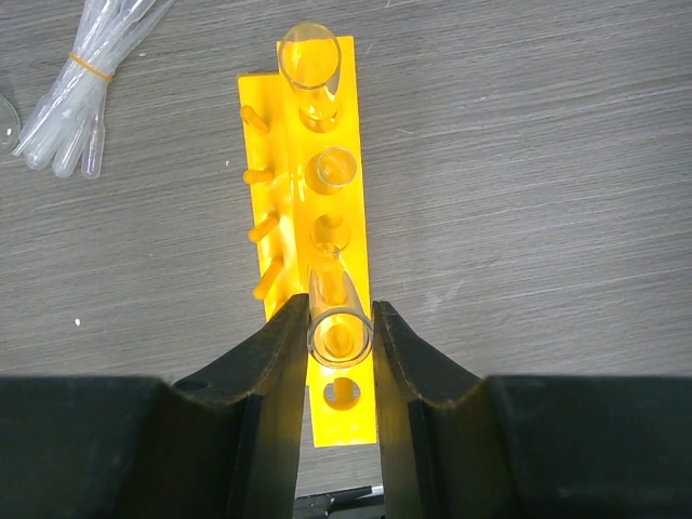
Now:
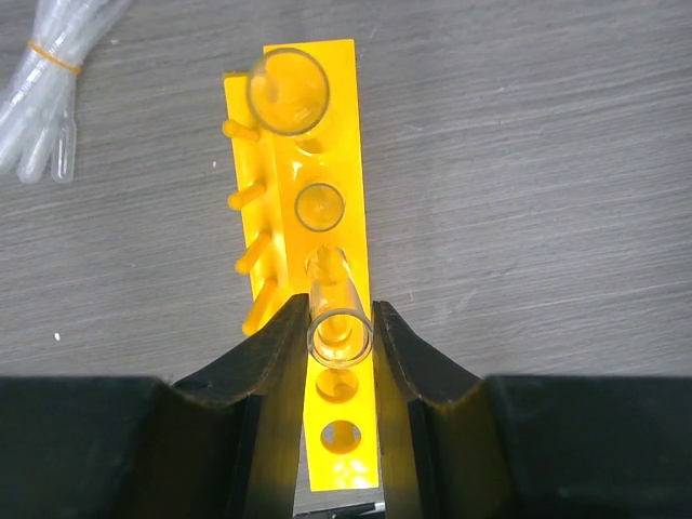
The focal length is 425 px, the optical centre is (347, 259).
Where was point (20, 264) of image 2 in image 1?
[47, 253]
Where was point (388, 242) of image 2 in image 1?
[384, 235]
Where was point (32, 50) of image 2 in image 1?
[73, 60]
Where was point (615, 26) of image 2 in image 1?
[581, 44]
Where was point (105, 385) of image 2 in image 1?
on the gripper
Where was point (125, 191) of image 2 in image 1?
[146, 187]
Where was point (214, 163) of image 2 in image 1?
[227, 162]
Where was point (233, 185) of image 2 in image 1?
[243, 182]
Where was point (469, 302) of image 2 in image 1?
[458, 291]
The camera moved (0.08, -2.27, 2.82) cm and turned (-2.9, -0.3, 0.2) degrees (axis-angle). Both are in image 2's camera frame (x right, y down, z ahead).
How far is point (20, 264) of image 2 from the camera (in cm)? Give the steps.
Match in image 1: (47, 253)
Lens distortion: small
With the camera's turn undone = (47, 253) rotated by (2.9, 0.3, -0.2) degrees = (50, 233)
Shift in y = 233 - 264 = -31 px
Pixels from centre = 233 - 259 = -26 px
Depth = (focal length * move down - pixels from centre * move ahead) / shift = (425 * (-2.27) - (-26) * 2.82) / (-31) = (-964.75 - (-73.32)) / (-31) = -891.43 / (-31) = 28.8 cm
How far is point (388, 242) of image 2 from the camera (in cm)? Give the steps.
Match in image 1: (384, 235)
Lens distortion: small
With the camera's turn undone = (384, 235) rotated by (2.9, 0.3, -0.2) degrees = (386, 213)
Shift in y = 213 - 242 = -29 px
Pixels from centre = 213 - 259 = -46 px
Depth = (focal length * move down - pixels from centre * move ahead) / shift = (425 * (-2.27) - (-46) * 2.82) / (-29) = (-964.75 - (-129.72)) / (-29) = -835.03 / (-29) = 28.8 cm
